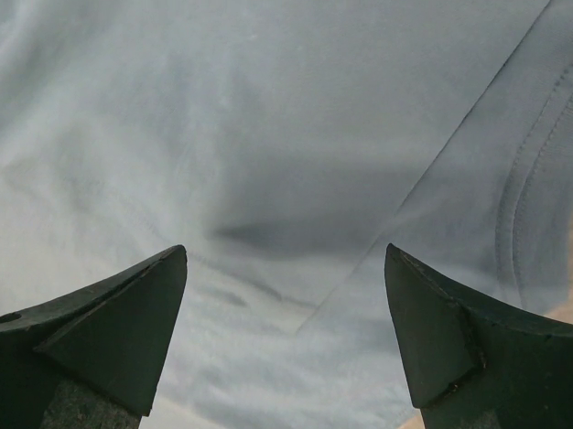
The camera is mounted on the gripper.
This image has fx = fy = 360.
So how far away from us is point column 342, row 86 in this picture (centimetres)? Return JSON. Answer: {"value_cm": 14.6}
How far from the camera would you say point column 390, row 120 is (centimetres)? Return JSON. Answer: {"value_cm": 14.8}
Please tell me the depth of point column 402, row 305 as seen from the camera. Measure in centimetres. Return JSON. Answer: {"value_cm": 12.2}
